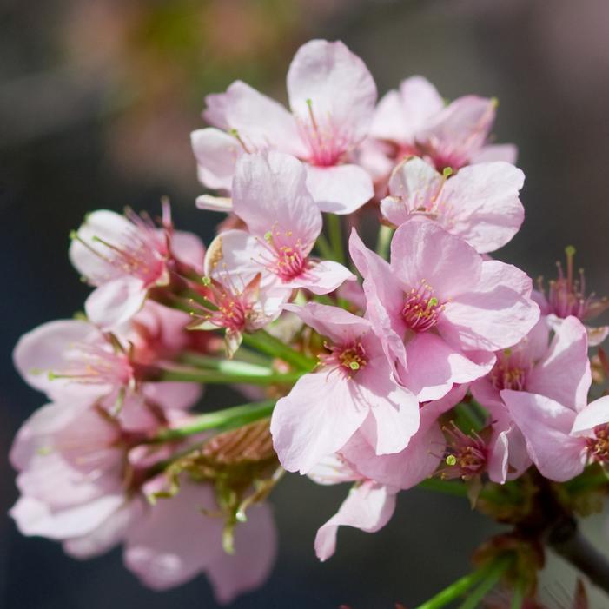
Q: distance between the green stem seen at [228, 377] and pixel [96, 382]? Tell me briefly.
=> About 2.4 cm apart.
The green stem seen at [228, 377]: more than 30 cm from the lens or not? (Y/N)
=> N.
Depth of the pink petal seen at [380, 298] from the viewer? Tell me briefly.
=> 20.7 cm from the camera.
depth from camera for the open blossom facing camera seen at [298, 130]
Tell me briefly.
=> Somewhere near 24.1 cm.
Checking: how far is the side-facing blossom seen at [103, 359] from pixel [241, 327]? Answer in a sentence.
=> It's about 3.6 cm.
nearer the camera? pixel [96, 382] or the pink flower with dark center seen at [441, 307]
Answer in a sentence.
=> The pink flower with dark center seen at [441, 307] is the nearer one.
